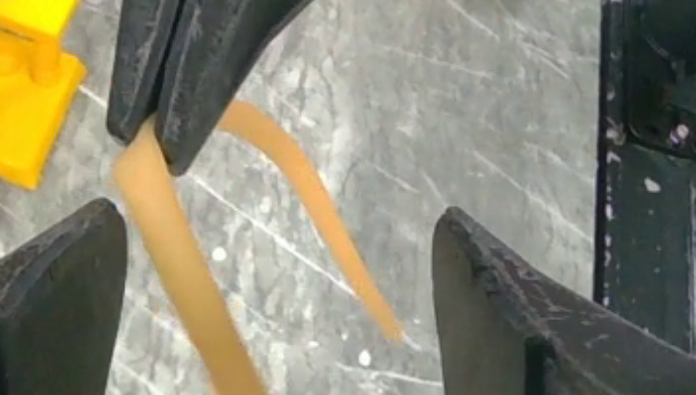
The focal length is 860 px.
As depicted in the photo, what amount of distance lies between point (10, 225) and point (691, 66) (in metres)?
0.457

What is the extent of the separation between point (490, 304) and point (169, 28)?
6.1cm

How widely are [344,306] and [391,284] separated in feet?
0.103

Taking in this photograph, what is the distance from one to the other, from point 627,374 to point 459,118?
1.539 ft

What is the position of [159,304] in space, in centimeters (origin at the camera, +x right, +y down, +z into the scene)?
(-9.7, 5.4, 44.0)

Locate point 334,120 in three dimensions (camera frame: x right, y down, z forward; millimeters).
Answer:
(-9, -47, 514)

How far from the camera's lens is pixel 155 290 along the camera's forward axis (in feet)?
1.449

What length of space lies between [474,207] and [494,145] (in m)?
0.047

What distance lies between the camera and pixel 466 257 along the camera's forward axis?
12.0cm

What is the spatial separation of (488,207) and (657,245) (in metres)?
0.116

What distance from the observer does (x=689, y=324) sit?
53.7 cm

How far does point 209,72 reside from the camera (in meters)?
0.126

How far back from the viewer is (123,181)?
129mm

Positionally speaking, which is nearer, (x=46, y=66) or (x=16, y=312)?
(x=16, y=312)

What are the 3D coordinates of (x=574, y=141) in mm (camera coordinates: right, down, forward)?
(148, -37, 567)

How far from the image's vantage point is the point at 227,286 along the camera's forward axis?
1.493ft

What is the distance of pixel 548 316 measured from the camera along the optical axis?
0.098 meters

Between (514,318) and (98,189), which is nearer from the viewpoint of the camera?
(514,318)

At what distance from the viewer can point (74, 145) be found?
457 millimetres

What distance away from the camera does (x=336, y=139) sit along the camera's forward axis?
51.0cm
